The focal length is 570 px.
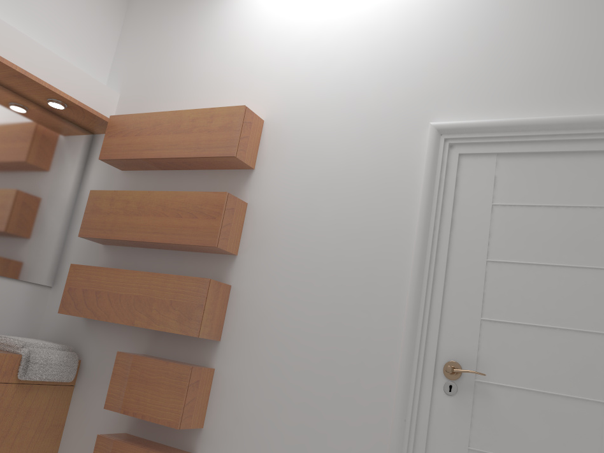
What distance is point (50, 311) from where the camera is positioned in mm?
3008

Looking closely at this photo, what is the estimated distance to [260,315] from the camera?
239cm

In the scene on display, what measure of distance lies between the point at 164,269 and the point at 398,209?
1182 mm

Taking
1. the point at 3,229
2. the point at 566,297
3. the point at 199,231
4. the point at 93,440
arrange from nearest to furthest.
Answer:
the point at 566,297
the point at 199,231
the point at 93,440
the point at 3,229

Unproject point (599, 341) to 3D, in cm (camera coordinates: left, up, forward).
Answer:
(-94, -36, 177)

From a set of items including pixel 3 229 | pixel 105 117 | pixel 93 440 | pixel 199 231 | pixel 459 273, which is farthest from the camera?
pixel 105 117

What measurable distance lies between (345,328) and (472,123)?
3.01ft

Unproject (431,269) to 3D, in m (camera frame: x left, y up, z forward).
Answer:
(-0.47, -0.16, 2.07)

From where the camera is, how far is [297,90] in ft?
8.62

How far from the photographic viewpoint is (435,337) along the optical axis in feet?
6.58

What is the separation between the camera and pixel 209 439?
2.34 m

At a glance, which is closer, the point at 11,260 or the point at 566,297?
the point at 566,297

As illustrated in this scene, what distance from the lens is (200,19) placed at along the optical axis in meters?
3.08

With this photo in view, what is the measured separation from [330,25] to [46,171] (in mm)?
1651

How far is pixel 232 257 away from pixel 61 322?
1079 mm

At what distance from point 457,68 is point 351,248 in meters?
0.84

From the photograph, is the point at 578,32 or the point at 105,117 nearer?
the point at 578,32

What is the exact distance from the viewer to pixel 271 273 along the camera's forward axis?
7.95 feet

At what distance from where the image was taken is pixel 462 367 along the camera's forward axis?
1943mm

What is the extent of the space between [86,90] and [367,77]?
1.55 metres

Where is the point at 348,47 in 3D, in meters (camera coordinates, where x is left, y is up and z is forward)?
(-0.21, 0.81, 2.56)

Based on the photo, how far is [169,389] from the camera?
2306 mm

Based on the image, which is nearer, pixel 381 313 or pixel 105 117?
pixel 381 313
